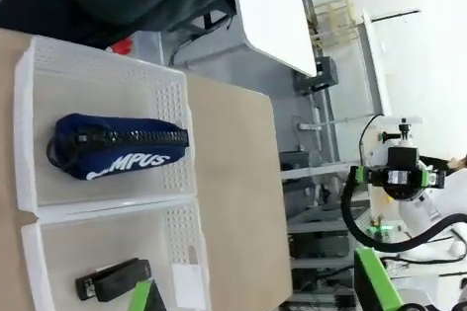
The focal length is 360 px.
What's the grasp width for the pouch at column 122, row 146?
8.2 cm

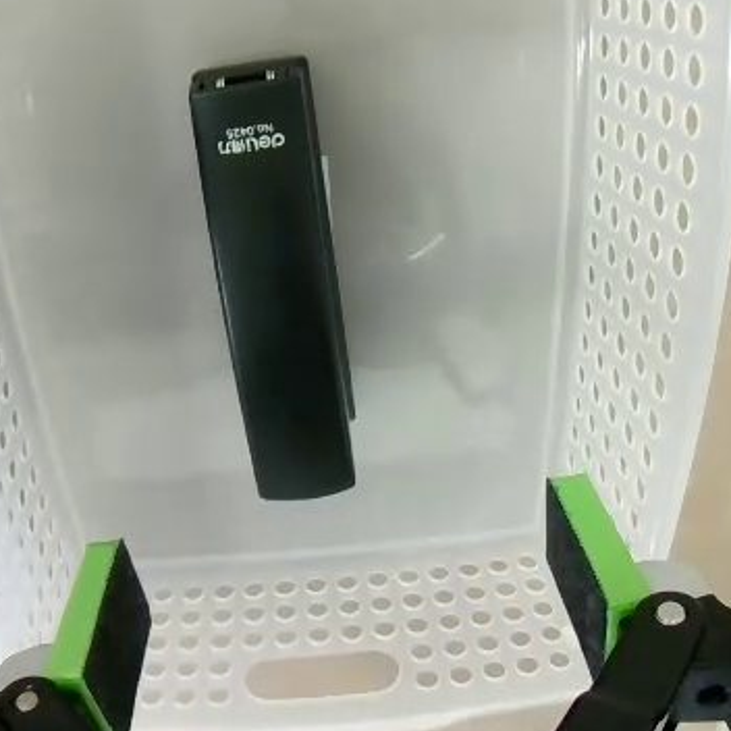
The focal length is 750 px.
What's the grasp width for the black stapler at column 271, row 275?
2.9 cm

